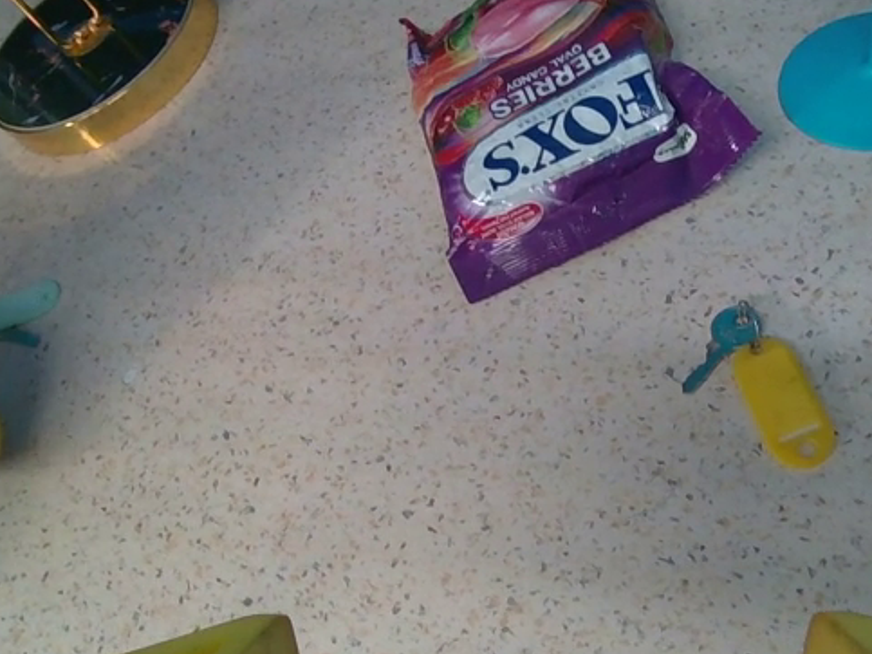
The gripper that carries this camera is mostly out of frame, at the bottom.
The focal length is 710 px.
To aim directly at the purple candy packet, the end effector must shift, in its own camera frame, up.
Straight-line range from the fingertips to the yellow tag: 0.17 m.
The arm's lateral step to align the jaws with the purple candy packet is 0.01 m to the right.
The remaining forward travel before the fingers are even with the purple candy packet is 0.23 m.
